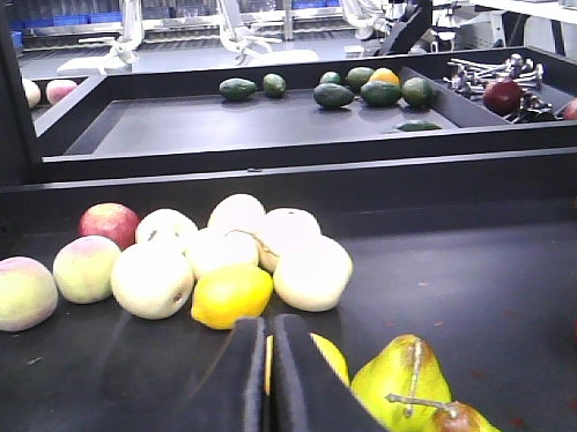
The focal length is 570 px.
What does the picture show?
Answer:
It shows various fruits, some of them pale and peach-like, lying on dark surfaces in front of a gripper.
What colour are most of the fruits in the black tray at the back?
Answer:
Most of them are dark green.
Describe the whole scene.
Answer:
Pale round fruits, a red one and some yellow ones lie on a dark surface, with a dark gripper reaching in from the bottom. Behind them is a black tray area with several dark green fruits and an orange one. White chair-like objects and blue items can be seen at the back.
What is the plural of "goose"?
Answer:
The plural of "goose" is "geese".
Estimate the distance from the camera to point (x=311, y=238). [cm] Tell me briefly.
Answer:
Around 62.3 cm.
